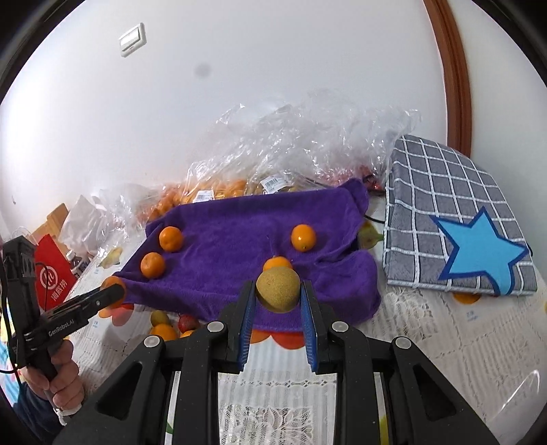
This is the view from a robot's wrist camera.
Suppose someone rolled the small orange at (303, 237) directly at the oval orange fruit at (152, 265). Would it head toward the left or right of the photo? left
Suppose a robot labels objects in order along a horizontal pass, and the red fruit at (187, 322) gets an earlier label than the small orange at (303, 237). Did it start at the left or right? left
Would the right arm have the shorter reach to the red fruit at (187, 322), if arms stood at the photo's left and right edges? no
